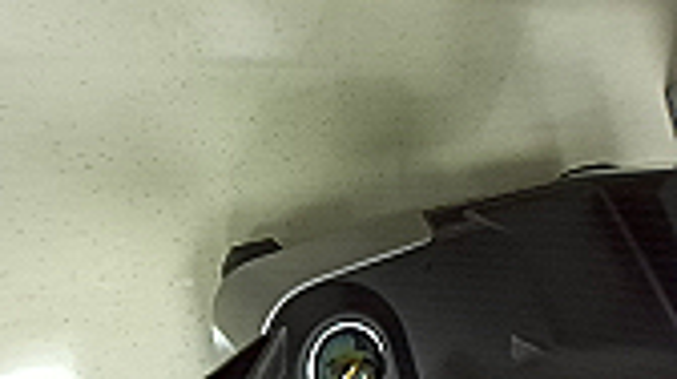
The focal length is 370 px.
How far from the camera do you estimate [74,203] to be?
0.46 m

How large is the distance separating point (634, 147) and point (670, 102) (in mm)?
170

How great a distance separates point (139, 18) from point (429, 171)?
19.37 inches

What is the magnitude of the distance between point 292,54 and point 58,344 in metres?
0.49

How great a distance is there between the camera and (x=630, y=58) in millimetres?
852

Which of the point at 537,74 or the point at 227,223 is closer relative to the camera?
the point at 227,223

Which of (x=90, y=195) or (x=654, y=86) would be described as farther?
(x=654, y=86)

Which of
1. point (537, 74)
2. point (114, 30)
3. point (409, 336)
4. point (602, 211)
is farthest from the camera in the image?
point (537, 74)

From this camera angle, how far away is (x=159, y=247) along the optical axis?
1.558 ft

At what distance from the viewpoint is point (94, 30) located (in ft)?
1.60

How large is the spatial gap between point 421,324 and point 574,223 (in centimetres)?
23.5

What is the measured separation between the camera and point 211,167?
51.0cm

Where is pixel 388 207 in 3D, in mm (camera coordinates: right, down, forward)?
(81, 29, 585)

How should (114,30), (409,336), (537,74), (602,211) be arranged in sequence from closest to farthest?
(409,336) < (602,211) < (114,30) < (537,74)

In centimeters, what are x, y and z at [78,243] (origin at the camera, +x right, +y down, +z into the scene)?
(-32.0, 6.7, 45.1)

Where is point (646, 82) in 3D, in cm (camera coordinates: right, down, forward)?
(72.5, -25.1, 85.9)

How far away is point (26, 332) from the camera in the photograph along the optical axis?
1.386 feet

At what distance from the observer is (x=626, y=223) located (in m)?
0.39

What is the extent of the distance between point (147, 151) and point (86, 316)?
0.707 ft

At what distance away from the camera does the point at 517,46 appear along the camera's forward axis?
738mm

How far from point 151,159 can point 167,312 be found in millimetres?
201

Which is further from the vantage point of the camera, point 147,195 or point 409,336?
point 147,195

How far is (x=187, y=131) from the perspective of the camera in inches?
19.98
